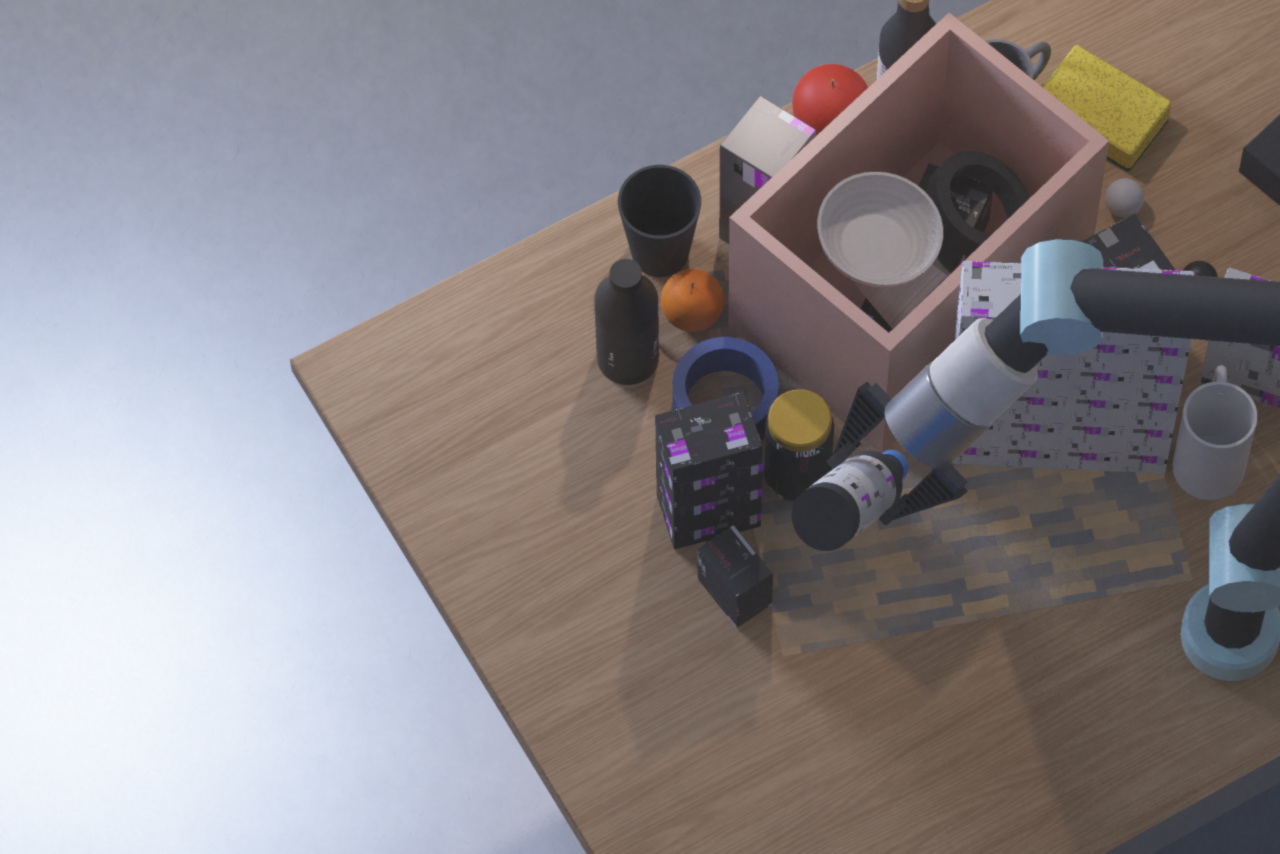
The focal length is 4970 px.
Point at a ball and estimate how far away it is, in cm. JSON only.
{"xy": [1124, 197], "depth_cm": 478.5}
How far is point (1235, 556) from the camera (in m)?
4.426
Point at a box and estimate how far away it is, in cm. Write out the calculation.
Location: (735, 576)
Endpoints: (707, 542), (761, 610)
Apparent size = sqrt((761 - 707)^2 + (610 - 542)^2) = 87 px
True size: about 8.5 cm
Depth = focal length * true size / apparent size = 4970 * 8.5 / 87 = 485.6 cm
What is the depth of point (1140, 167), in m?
4.839
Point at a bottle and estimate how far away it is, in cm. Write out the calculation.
Location: (849, 498)
Endpoints: (832, 470), (871, 523)
Apparent size = sqrt((871 - 832)^2 + (523 - 470)^2) = 66 px
True size: about 5.7 cm
Depth = focal length * true size / apparent size = 4970 * 5.7 / 66 = 429.2 cm
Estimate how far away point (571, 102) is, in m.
5.961
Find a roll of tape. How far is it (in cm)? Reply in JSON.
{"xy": [983, 173], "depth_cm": 473.6}
